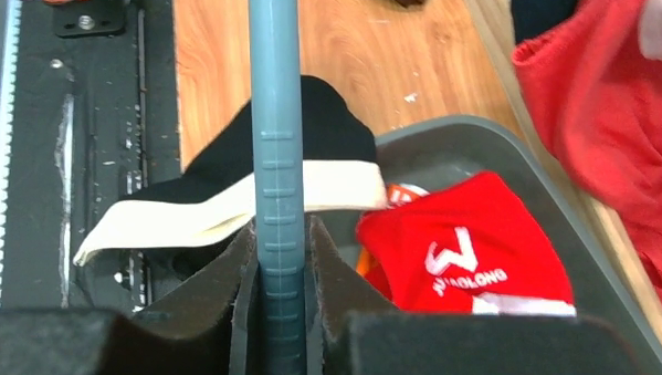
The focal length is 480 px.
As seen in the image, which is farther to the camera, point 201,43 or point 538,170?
point 201,43

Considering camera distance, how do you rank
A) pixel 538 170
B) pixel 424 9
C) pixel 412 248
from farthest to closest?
pixel 424 9, pixel 538 170, pixel 412 248

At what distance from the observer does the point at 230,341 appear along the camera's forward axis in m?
0.07

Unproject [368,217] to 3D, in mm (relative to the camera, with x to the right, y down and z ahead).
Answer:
(29, 23, 371)

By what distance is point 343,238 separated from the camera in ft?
1.37

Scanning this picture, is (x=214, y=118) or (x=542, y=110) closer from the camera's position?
(x=542, y=110)

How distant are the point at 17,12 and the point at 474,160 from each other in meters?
0.48

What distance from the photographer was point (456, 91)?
1.570 ft

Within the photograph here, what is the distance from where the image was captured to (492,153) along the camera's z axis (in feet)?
1.36

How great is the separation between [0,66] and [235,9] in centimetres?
23.8

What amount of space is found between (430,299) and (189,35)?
1.131 feet

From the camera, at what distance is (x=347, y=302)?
8.4 cm

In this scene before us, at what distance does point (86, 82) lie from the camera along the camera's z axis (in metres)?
0.45

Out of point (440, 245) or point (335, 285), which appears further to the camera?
point (440, 245)

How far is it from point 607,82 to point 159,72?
401 mm

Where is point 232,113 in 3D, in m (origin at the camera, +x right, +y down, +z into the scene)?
(-0.095, -0.071, 0.451)

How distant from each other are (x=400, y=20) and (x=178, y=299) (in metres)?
0.47

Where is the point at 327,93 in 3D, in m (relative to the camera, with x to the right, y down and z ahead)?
(-0.003, -0.084, 0.425)

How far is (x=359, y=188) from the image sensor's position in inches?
14.20

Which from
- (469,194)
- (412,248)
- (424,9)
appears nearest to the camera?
(412,248)

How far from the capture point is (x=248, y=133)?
1.317 ft

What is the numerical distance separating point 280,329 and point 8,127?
43.8 cm

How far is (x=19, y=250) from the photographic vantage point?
0.39 meters
